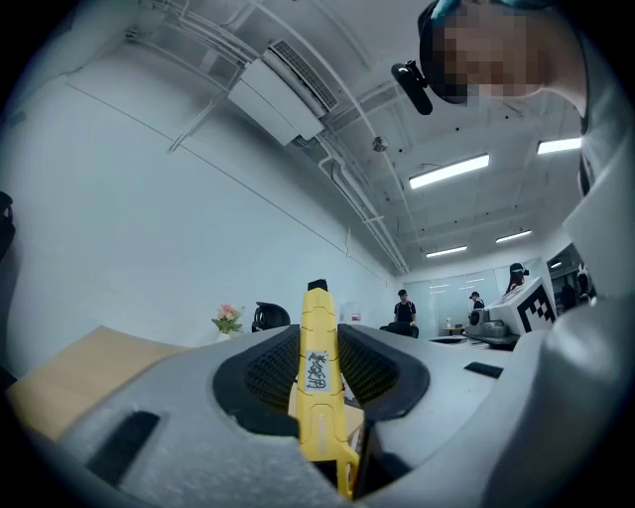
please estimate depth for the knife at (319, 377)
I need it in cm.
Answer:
8 cm
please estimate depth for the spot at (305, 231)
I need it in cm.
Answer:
184 cm
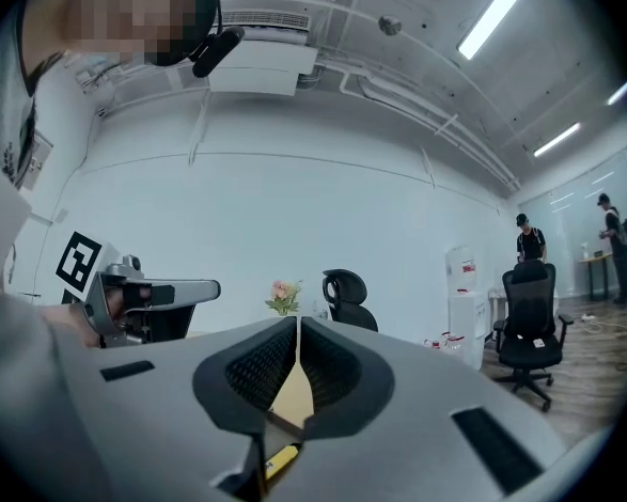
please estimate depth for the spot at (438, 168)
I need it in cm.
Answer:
182 cm
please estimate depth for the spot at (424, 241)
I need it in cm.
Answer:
144 cm
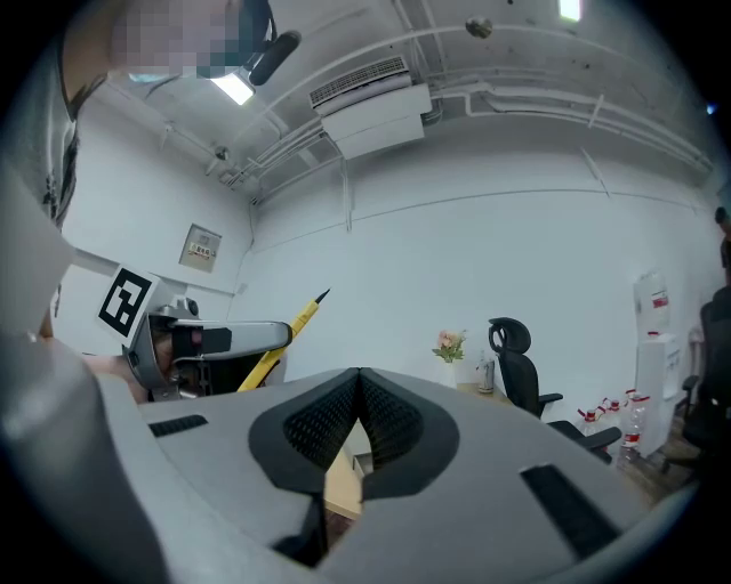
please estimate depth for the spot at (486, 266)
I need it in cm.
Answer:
105 cm
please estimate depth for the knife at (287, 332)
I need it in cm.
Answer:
16 cm
